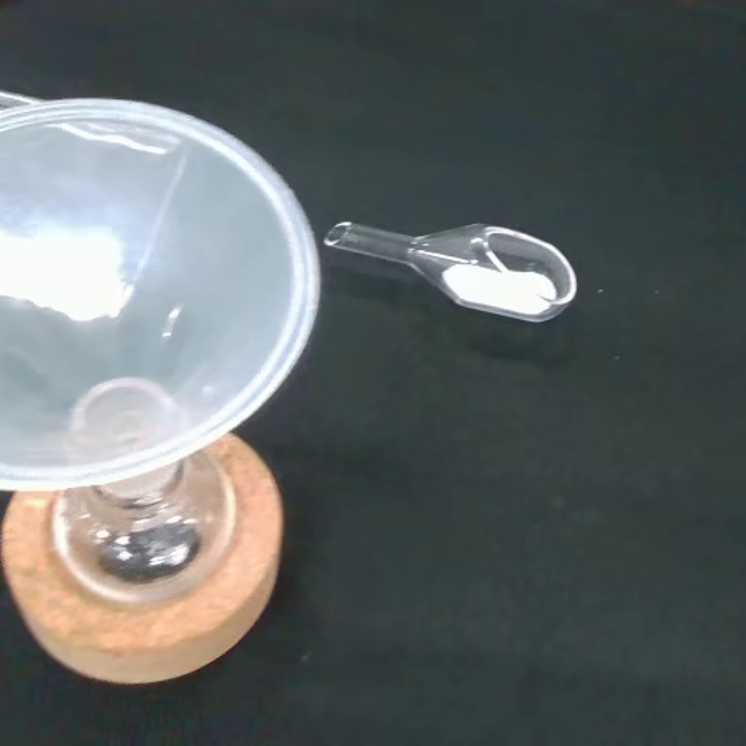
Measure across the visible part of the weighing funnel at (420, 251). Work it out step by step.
Real size ~ 10.9 cm
Opposite edges: (331, 229), (575, 290)
Apparent size = sqrt((575 - 331)**2 + (290 - 229)**2) = 252 px
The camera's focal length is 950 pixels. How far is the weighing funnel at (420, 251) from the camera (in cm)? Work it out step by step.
Distance from the camera = focal length * real size / apparent size = 950 * 10.9 / 252 = 41.1 cm
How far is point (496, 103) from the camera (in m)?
0.485
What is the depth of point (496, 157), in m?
0.461
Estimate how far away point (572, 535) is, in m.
0.351
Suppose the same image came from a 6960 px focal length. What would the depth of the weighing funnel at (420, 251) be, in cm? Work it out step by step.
Distance from the camera = focal length * real size / apparent size = 6960 * 10.9 / 252 = 301.0 cm
